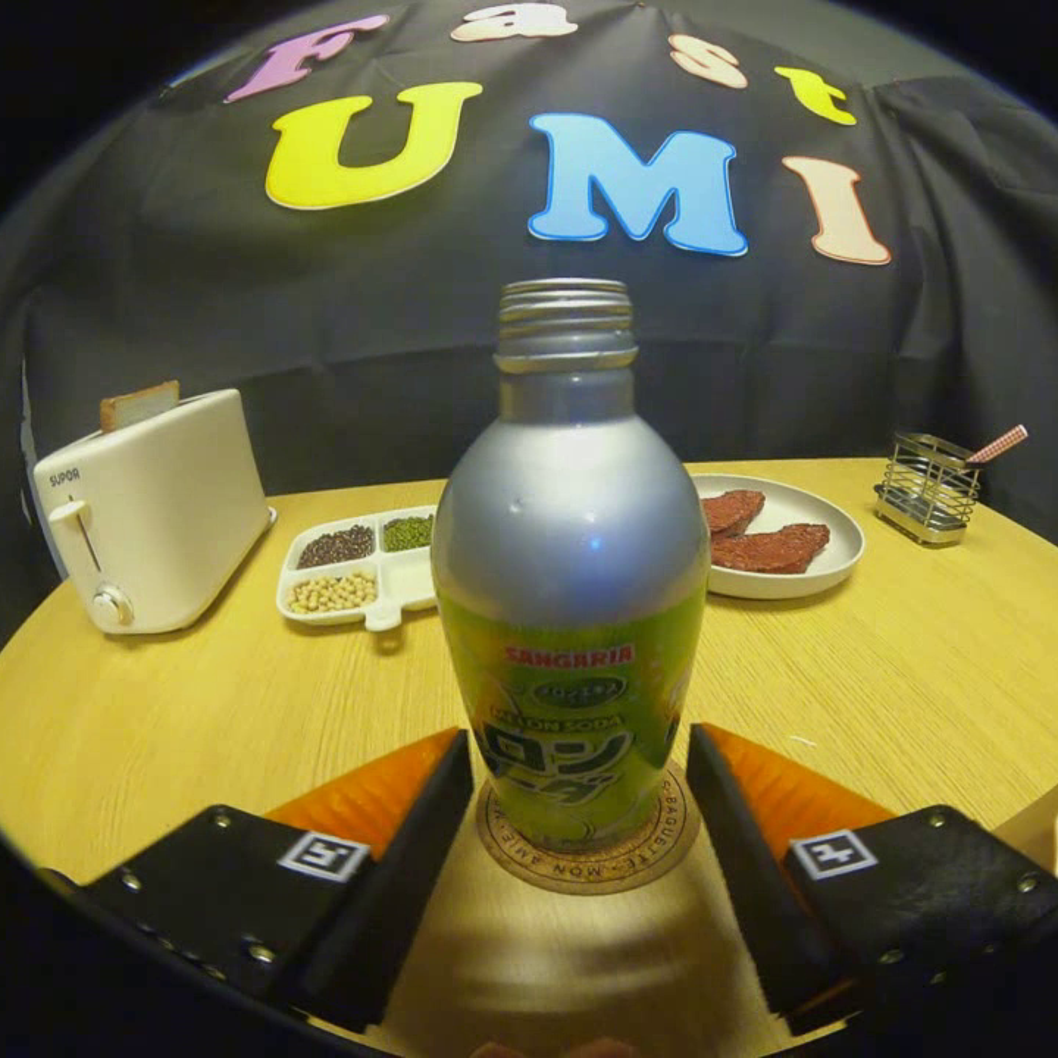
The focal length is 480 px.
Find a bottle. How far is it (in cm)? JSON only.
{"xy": [566, 519], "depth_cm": 7.9}
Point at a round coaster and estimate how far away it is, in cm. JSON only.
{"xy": [600, 872], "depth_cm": 12.6}
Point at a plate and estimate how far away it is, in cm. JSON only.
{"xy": [788, 509], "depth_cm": 41.8}
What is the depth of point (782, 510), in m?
0.418
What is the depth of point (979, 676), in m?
0.214
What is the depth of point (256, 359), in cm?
46.3
